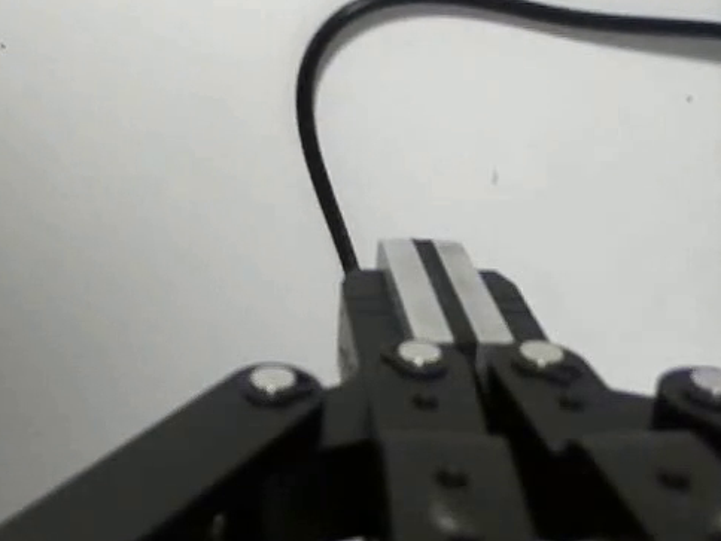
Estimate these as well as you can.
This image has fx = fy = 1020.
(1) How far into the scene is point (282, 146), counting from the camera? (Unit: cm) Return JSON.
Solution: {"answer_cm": 39.3}
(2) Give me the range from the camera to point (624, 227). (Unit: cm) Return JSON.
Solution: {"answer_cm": 44.4}
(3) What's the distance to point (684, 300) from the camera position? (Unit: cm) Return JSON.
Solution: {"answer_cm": 47.1}
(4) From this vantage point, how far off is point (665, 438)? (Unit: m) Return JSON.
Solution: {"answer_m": 0.111}
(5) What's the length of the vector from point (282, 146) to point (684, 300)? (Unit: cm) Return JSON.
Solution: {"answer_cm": 19.6}
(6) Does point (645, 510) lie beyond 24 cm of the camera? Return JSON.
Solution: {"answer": false}
